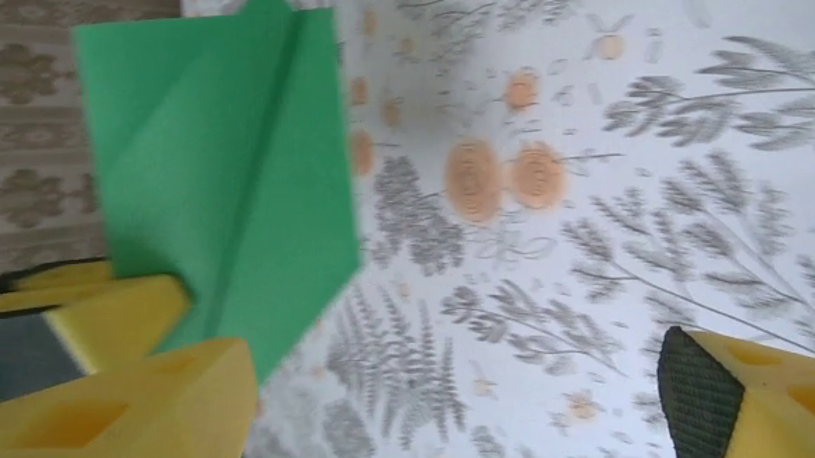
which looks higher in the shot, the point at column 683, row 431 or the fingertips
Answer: The fingertips.
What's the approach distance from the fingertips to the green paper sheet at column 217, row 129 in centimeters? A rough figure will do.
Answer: 11 cm.
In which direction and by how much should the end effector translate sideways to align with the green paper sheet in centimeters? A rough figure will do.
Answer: 9 cm left.
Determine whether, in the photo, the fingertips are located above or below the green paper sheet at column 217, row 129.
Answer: Below.
